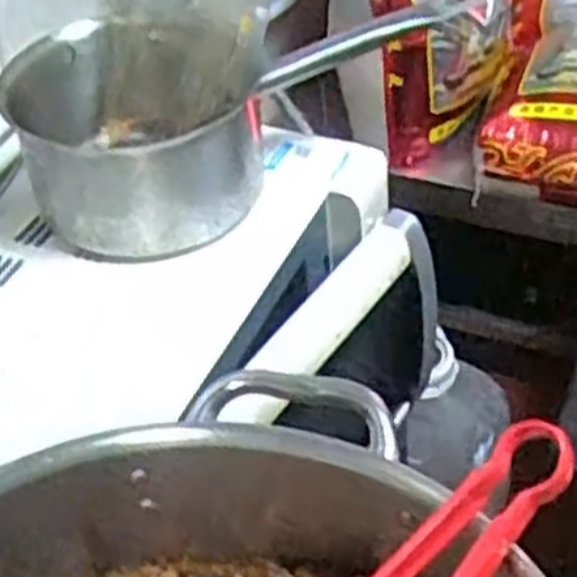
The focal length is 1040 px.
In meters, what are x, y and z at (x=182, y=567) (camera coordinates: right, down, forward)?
(-0.061, 0.160, 0.608)

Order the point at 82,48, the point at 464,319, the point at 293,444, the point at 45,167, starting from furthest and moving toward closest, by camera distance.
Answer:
the point at 464,319, the point at 82,48, the point at 45,167, the point at 293,444

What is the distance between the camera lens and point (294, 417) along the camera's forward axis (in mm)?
643

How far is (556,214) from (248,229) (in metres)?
0.730

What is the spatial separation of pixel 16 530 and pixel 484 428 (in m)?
0.885

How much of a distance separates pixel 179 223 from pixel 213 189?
3.9 cm

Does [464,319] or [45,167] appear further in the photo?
[464,319]

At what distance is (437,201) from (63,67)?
0.837 m

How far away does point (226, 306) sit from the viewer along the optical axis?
0.958 meters

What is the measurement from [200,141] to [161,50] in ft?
0.514

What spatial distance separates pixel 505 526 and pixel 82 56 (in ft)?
2.064

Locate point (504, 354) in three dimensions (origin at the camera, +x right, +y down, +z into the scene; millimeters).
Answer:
(388, 118, 1864)

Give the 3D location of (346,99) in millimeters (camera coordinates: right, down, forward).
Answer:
(90, -291, 1600)

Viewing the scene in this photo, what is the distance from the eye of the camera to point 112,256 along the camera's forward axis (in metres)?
0.861

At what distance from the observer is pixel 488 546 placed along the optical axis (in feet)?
1.576

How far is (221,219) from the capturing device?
34.15 inches

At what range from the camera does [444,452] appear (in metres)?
1.415

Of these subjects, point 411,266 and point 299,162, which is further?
point 299,162

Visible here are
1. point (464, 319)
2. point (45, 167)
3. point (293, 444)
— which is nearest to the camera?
point (293, 444)

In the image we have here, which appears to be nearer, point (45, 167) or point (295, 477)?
point (295, 477)

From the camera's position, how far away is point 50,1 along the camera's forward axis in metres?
1.357

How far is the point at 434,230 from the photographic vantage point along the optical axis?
1.716 m

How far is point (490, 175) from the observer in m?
1.535
